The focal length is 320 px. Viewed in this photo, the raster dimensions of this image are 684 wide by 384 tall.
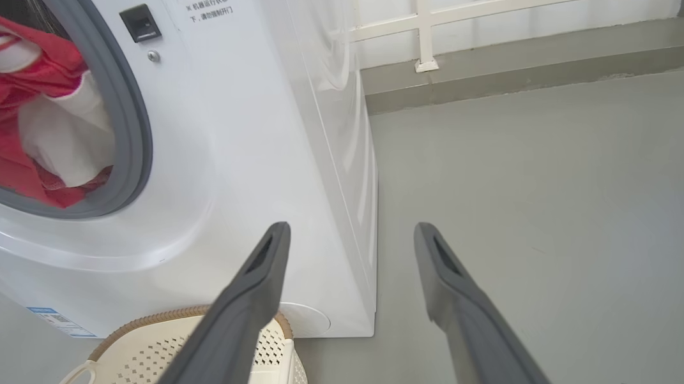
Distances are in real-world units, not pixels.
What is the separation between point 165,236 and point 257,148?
0.634ft

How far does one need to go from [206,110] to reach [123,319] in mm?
436

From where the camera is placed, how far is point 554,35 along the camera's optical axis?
96.2 cm

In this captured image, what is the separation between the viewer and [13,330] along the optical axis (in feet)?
2.149

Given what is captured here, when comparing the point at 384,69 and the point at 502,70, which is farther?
the point at 384,69

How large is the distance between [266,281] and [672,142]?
2.836ft

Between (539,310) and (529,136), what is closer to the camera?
(539,310)

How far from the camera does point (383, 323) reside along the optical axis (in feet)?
1.569

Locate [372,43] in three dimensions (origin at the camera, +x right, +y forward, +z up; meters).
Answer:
(0.098, 1.016, 0.491)

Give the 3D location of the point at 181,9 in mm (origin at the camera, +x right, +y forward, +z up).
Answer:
(-97, 181, 110)

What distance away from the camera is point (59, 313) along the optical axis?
502 mm

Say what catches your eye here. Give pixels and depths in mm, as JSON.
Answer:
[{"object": "white railing", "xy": [419, 15], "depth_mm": 903}, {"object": "cream basket", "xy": [144, 324], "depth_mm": 424}]

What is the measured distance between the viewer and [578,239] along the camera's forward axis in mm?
501

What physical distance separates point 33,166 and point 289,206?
236mm

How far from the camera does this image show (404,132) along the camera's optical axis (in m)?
0.866

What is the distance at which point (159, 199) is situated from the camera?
0.323m

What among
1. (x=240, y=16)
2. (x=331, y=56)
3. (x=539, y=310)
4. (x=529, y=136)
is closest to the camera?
(x=240, y=16)

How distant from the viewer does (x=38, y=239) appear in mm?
386
